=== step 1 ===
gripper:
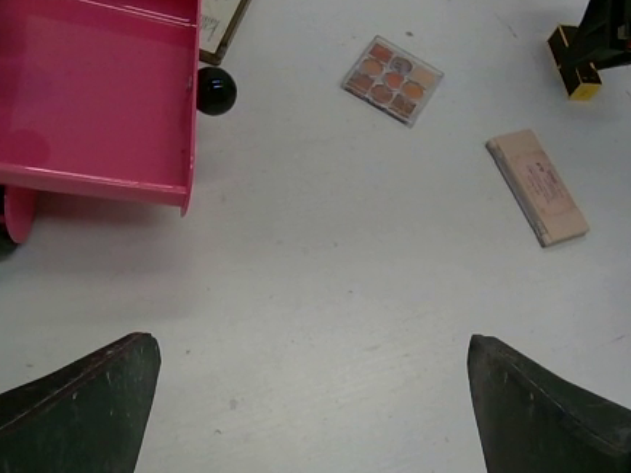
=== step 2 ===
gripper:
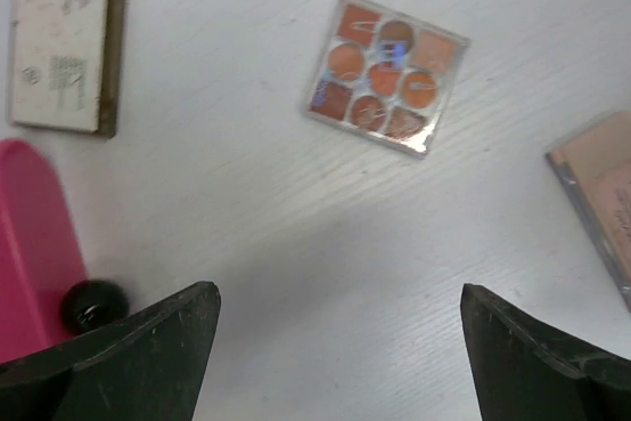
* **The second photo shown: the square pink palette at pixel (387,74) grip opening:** 2.8 in
